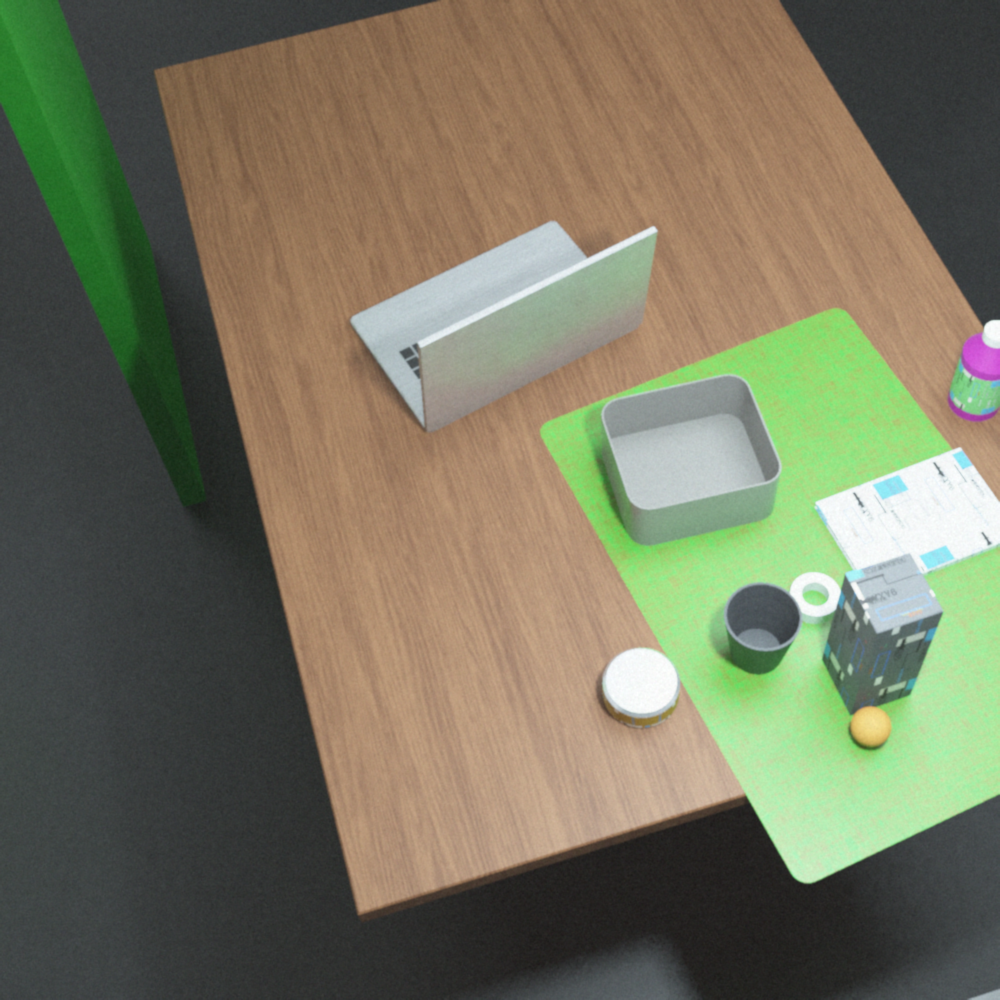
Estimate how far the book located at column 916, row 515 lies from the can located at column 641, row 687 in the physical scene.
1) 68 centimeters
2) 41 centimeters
2
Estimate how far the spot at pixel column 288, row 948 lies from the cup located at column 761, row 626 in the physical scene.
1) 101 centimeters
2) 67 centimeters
1
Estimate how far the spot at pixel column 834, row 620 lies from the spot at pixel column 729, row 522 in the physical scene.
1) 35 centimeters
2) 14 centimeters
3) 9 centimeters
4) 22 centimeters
4
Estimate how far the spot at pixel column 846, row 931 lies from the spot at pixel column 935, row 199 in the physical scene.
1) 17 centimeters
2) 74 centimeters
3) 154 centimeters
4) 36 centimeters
3
